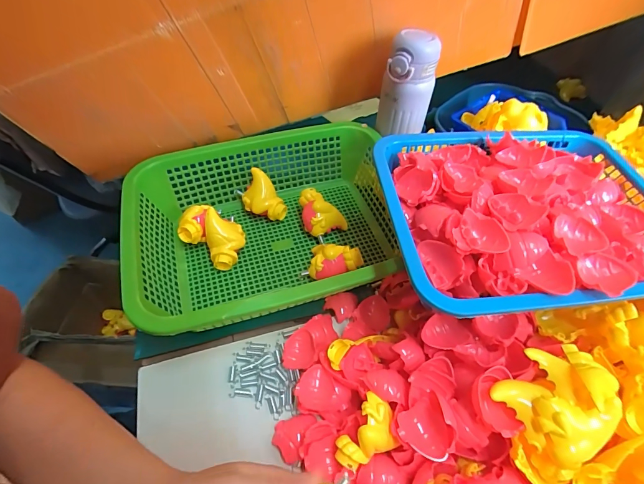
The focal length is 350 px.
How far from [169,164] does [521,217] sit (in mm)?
422

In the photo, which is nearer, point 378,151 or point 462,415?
point 462,415

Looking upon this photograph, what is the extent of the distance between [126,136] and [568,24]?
2.111 feet

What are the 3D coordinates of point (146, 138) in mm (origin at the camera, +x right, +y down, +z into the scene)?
(-268, -158, 530)

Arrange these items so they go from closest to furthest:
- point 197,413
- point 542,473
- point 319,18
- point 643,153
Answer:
1. point 542,473
2. point 197,413
3. point 319,18
4. point 643,153

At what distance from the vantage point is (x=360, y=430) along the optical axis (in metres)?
0.305

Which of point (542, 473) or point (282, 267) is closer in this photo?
point (542, 473)

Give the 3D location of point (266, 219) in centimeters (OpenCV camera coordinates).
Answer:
(-8.1, -3.3, 51.5)

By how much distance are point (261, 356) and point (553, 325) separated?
0.313m

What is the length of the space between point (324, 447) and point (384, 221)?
0.295 meters

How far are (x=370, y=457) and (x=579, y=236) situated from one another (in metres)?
0.269

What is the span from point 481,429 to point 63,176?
108.6 cm

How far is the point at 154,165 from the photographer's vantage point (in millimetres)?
467

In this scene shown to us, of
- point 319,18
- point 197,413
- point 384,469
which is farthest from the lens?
point 319,18

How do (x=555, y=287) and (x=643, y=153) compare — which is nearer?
(x=555, y=287)

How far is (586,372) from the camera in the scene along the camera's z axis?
0.927 ft

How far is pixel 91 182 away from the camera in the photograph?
0.949 meters

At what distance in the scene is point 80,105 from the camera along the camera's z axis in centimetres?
47.3

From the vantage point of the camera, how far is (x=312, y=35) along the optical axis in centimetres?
44.0

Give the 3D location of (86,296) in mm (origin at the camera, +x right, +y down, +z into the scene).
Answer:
(-704, 163, 1043)

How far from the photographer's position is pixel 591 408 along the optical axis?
26.3 centimetres

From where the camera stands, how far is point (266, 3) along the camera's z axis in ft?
1.279

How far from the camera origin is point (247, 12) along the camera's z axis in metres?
0.392
